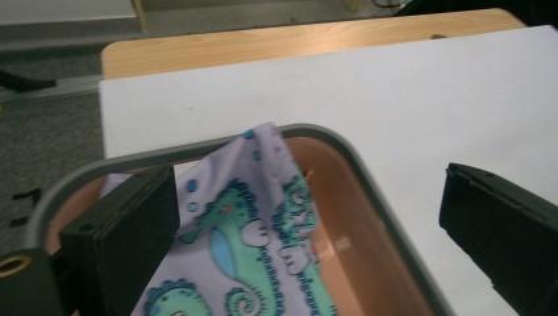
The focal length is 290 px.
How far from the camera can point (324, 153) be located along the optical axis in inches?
8.46

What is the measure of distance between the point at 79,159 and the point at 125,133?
80.0 centimetres

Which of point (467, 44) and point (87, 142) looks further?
point (87, 142)

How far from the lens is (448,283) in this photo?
0.822 feet

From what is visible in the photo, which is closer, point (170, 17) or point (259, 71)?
point (259, 71)

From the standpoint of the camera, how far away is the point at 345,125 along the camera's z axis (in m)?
0.33

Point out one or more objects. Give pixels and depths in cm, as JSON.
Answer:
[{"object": "cloth", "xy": [266, 141], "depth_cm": 18.4}]

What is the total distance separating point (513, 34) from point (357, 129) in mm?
437

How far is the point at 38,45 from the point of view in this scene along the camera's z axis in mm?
1145

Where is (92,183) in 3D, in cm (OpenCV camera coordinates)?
(-11.1, 1.6, 17.0)

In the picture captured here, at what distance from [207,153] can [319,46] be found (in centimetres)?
32.6

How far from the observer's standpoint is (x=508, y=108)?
15.73 inches

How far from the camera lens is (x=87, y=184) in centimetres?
16.8

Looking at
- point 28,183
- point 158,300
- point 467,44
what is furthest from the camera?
point 28,183

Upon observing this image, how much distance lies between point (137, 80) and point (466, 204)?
336mm

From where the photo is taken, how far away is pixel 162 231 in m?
0.08

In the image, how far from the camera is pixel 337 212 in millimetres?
227

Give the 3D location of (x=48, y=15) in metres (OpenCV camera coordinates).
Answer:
(-0.892, -0.552, 1.098)
